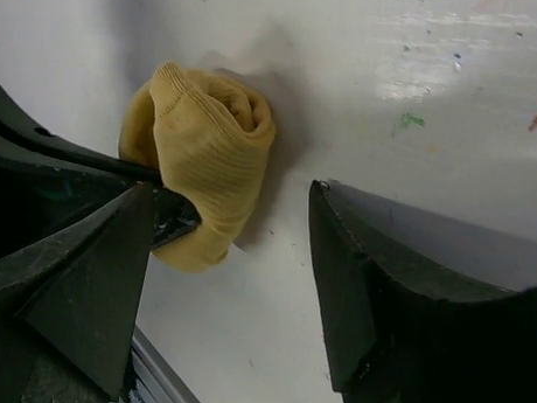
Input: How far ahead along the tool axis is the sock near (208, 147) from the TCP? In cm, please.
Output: That'd be 1 cm.
